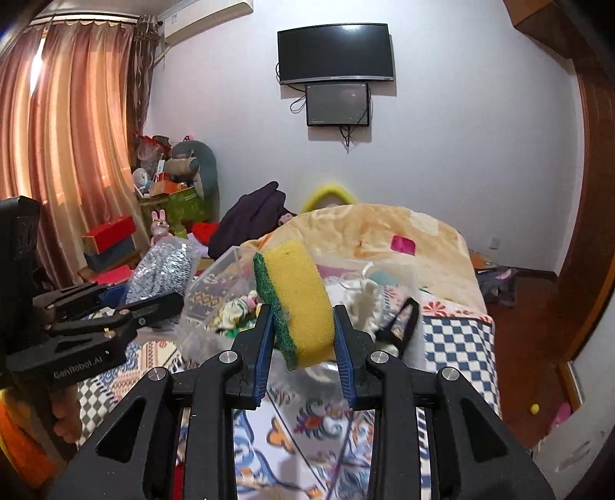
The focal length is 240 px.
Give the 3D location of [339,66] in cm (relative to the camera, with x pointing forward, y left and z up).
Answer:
(109.4, -23.2, 114.4)

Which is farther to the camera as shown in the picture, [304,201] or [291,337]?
[304,201]

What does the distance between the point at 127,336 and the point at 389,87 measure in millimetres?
1626

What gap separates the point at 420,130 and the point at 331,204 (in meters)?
0.791

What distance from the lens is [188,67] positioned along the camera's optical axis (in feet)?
4.397

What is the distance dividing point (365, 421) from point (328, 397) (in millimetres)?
44

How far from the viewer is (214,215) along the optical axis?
185.8cm

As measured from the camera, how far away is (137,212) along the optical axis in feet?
4.834

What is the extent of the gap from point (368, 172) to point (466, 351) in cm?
139.6

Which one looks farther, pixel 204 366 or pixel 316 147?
pixel 316 147

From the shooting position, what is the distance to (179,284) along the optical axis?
159mm

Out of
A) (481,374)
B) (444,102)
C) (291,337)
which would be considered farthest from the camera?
(444,102)

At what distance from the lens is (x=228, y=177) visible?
5.652 feet

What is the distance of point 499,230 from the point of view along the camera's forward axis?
1285 millimetres

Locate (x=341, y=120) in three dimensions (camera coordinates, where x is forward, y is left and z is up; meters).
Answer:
(1.263, -0.245, 0.817)

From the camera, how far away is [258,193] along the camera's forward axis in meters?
1.055

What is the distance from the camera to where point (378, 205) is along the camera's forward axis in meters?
0.834

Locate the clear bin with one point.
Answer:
[215,277]

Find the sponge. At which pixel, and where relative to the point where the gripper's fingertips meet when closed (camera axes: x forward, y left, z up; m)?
(298, 304), offset (-0.019, 0.003, 0.014)
